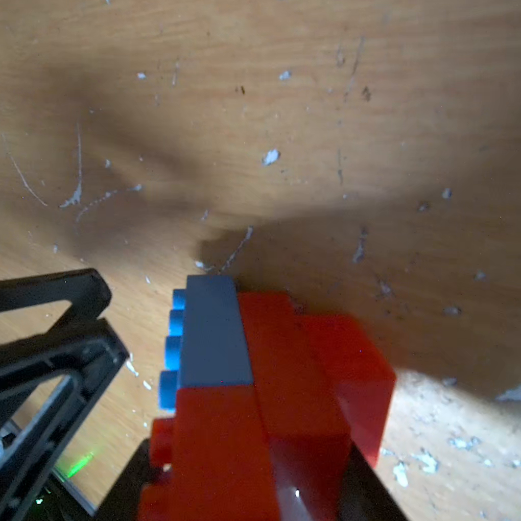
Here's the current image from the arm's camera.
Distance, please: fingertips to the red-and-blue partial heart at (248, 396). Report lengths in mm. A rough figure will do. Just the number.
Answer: 24
